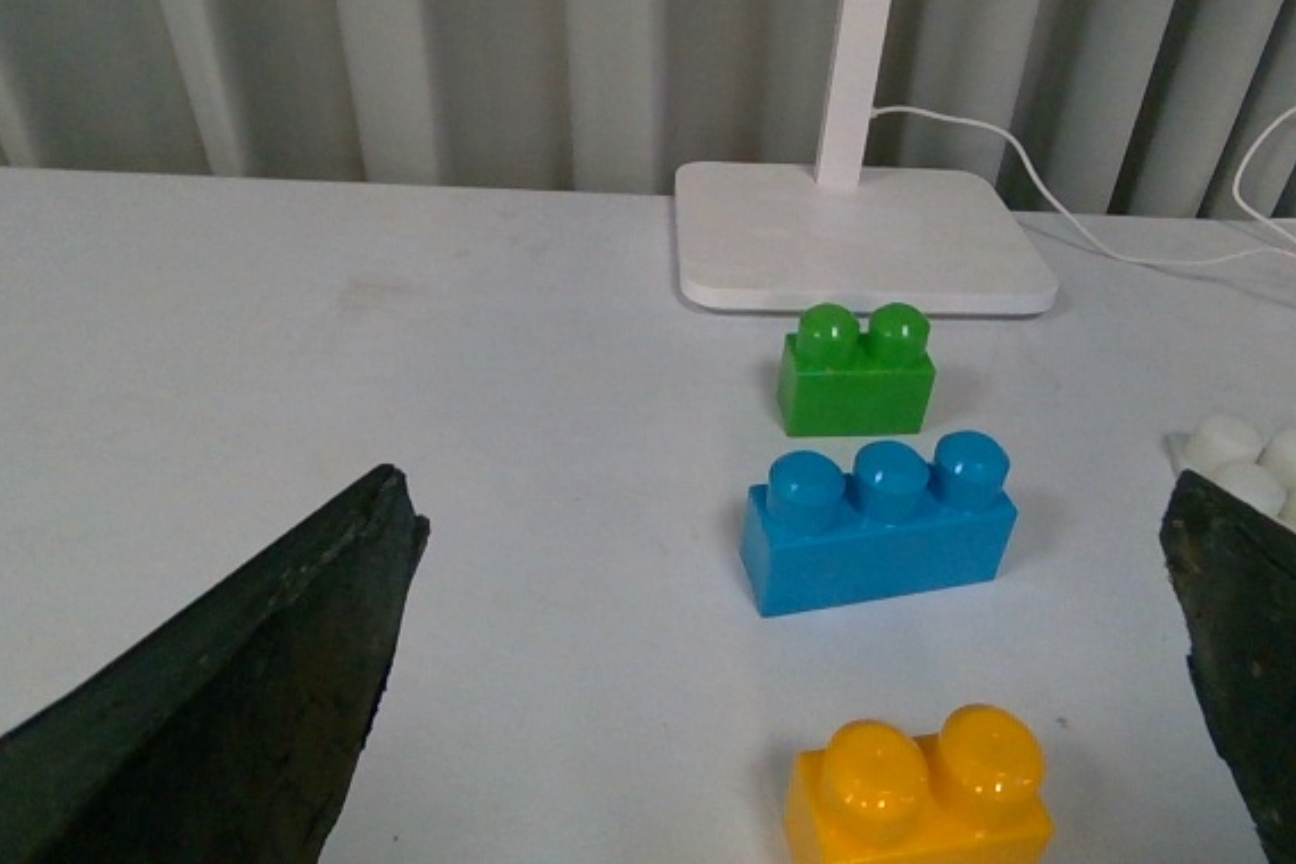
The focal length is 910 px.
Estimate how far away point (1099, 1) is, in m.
0.61
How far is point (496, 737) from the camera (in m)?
0.29
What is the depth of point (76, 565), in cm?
34.2
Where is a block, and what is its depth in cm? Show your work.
Pixel: (849, 380)
Opposite edges: (781, 369), (935, 369)
Size in the image = 935 - 781 = 154 px
Actual size ≈ 6.9 cm
Depth = focal length × actual size / size in the image = 910 × 6.9 / 154 = 40.8 cm
